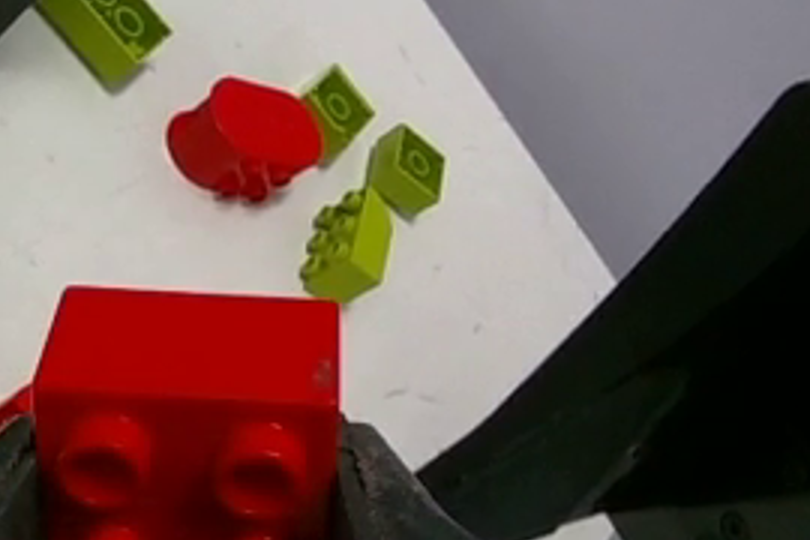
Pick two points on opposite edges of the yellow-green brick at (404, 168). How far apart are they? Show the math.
Real size ~ 4.0 cm
Opposite edges: (378, 145), (438, 199)
Apparent size = sqrt((438 - 378)**2 + (199 - 145)**2) = 81 px
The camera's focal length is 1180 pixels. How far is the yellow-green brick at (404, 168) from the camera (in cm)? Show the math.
Depth = focal length * real size / apparent size = 1180 * 4.0 / 81 = 58.3 cm
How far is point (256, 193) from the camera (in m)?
0.518
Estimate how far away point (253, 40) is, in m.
0.575
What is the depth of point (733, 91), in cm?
68.3
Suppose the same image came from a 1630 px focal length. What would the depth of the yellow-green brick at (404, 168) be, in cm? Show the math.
Depth = focal length * real size / apparent size = 1630 * 4.0 / 81 = 80.5 cm
